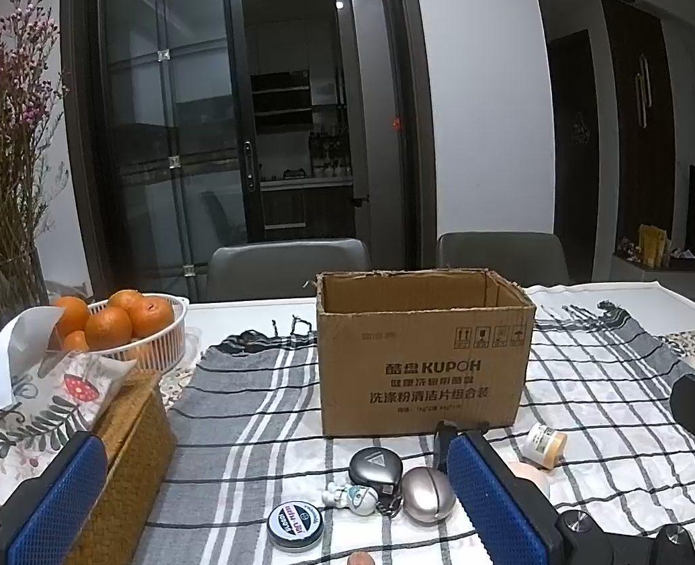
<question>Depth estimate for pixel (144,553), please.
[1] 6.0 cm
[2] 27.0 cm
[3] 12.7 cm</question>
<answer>2</answer>
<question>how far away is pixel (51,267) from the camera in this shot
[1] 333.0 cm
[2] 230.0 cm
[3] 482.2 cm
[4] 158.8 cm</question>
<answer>4</answer>
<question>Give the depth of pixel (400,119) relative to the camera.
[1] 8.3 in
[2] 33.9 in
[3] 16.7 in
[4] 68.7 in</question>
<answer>4</answer>
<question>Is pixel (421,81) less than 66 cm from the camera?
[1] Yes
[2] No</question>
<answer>2</answer>
